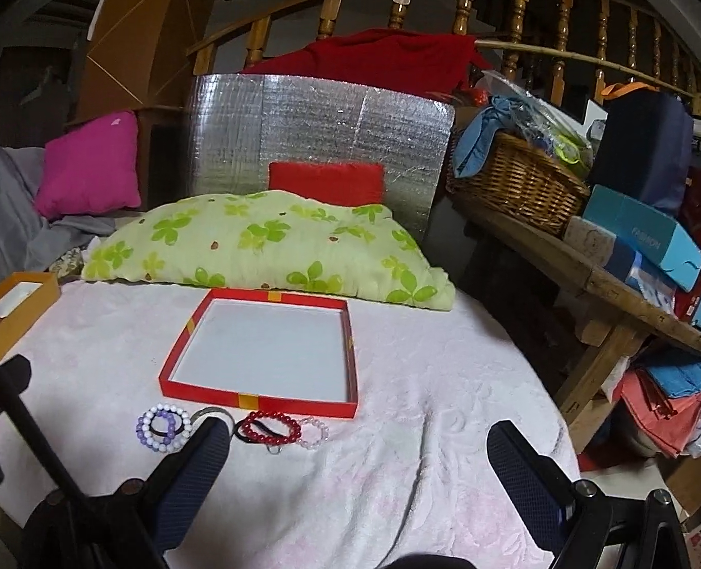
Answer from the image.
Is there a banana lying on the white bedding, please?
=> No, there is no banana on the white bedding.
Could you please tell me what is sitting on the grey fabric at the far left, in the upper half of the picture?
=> It is a bright pink cushion.
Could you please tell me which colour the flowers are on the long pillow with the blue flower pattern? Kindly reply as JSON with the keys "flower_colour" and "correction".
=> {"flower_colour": "green", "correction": "The flowers on the long pillow are green, not blue."}
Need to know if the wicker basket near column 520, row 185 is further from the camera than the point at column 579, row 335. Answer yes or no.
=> Yes
